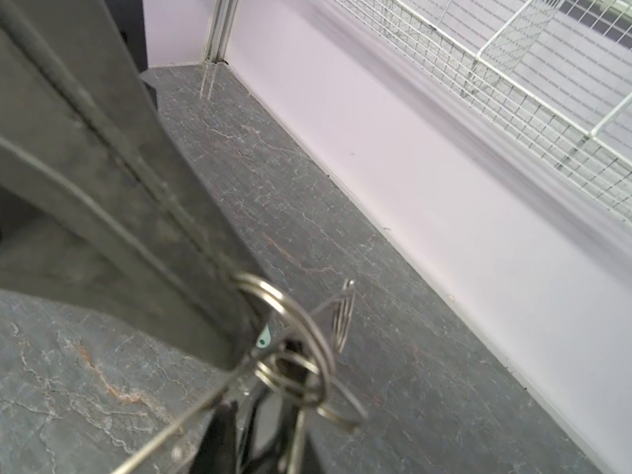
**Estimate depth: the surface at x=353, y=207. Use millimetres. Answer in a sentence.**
The distance from the camera to the surface at x=353, y=207 is 680 millimetres.

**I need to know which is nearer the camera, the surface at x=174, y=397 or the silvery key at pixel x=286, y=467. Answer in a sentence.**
Looking at the surface at x=174, y=397 and the silvery key at pixel x=286, y=467, what sits nearer the lens is the silvery key at pixel x=286, y=467.

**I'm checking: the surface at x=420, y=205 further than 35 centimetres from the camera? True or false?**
True.

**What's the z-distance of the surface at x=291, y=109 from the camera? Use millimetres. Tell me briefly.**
The surface at x=291, y=109 sits 747 millimetres from the camera.

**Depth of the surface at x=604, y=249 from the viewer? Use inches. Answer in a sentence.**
Measured from the camera, the surface at x=604, y=249 is 20.3 inches away.

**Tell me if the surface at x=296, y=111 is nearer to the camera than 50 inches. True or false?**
True.

